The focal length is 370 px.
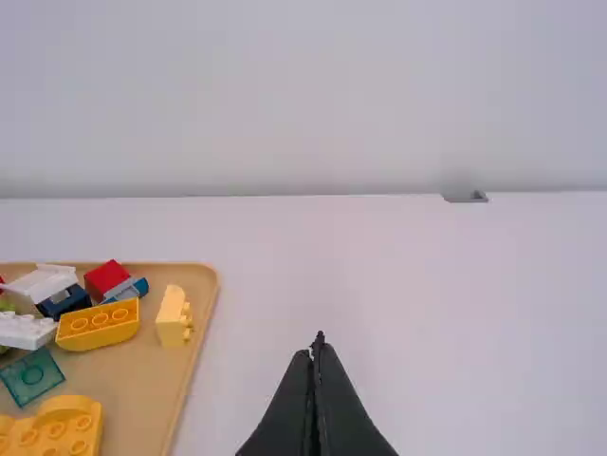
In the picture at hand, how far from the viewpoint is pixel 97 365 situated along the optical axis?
0.31 m

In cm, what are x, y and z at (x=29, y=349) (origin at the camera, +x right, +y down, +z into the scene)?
(-22.6, 9.4, 29.4)

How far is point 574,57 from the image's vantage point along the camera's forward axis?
1.637 ft

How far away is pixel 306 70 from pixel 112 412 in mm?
442

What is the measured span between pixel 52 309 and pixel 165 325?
0.11 metres

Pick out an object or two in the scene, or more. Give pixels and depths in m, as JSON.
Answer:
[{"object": "tan rimmed tray", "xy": [142, 399], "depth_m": 0.281}]

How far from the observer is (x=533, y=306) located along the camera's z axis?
370mm

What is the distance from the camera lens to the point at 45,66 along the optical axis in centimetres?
48.6

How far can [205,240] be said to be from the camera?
0.47m

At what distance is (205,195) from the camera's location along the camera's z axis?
594mm

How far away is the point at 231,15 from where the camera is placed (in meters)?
0.46

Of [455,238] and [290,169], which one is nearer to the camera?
[455,238]

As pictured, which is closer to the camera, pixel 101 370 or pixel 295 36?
pixel 101 370

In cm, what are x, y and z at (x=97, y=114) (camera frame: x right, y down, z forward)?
(-30.4, -16.6, 52.0)

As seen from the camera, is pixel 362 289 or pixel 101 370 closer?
pixel 101 370

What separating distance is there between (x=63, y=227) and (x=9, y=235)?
61 mm

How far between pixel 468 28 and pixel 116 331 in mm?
535

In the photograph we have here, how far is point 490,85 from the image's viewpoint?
1.697 feet
